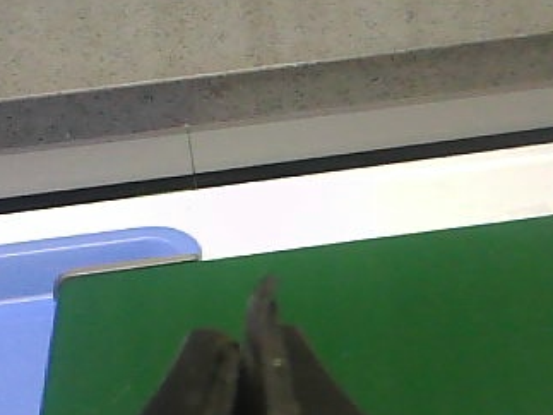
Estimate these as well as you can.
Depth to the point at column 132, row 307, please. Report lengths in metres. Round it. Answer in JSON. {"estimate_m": 0.43}
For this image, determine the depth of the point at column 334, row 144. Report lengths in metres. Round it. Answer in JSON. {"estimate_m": 0.64}
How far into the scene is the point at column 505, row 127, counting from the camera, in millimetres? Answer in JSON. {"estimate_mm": 649}
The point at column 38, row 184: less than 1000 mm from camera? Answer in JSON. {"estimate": true}
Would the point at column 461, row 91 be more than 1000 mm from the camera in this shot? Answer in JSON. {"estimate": false}
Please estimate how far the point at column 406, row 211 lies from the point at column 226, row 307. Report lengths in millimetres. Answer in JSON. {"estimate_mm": 211}
